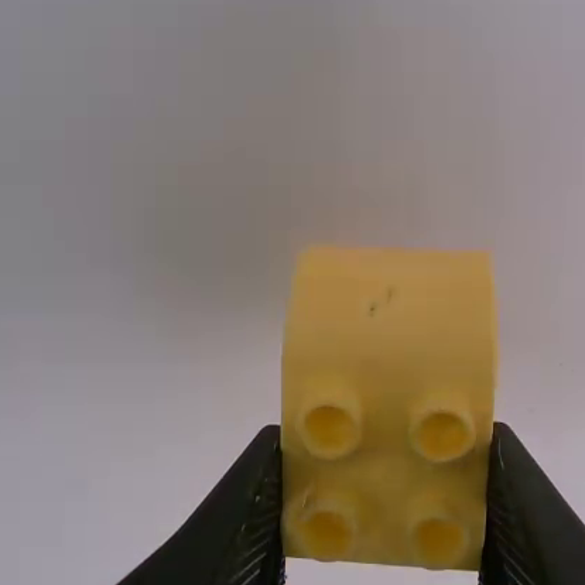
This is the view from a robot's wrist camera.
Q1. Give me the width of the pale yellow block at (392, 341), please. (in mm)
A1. 32 millimeters

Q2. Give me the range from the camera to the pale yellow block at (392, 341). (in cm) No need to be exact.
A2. 8 centimeters

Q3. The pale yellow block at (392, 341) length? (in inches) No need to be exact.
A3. 2 inches

